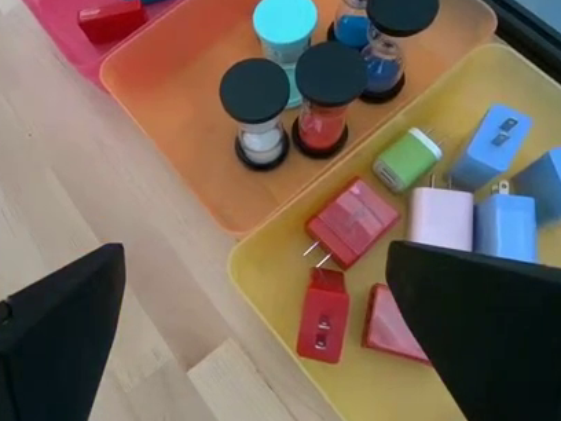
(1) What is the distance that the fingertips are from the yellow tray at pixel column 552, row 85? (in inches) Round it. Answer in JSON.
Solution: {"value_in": 12}
